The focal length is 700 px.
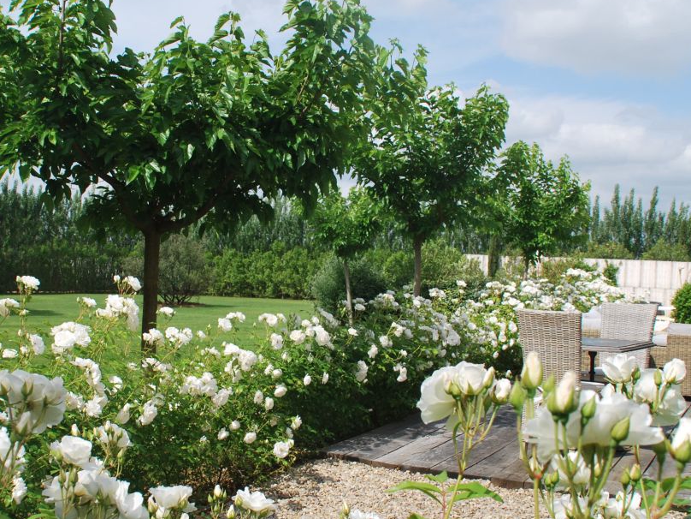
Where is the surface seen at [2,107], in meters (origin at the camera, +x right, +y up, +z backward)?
(-1.76, 0.78, -3.47)

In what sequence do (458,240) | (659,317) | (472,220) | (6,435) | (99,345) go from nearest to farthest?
(6,435)
(99,345)
(472,220)
(659,317)
(458,240)

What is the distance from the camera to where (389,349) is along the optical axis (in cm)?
515

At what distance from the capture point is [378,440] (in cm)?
466

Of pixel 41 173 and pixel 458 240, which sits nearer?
pixel 41 173

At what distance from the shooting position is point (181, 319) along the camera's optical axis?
13.3m

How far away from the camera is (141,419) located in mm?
2814

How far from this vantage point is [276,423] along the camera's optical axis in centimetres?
391

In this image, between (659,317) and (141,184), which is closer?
(141,184)

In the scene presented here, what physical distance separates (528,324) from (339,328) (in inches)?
76.2

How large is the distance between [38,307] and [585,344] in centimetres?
1254

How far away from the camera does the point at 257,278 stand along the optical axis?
71.8 ft

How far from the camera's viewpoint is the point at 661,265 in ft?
66.7

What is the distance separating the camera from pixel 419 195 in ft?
29.7

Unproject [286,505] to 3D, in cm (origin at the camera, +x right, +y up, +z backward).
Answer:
(-30, -123, -341)

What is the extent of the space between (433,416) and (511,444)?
3.88m

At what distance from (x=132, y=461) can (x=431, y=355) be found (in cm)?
298

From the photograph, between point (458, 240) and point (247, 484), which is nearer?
point (247, 484)

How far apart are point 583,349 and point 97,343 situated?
4769 mm

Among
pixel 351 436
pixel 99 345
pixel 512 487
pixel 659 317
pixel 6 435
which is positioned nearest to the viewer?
pixel 6 435

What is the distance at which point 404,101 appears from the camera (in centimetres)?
442

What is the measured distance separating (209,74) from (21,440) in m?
2.98

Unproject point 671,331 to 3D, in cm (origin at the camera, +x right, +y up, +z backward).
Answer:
(361, -80, -807)
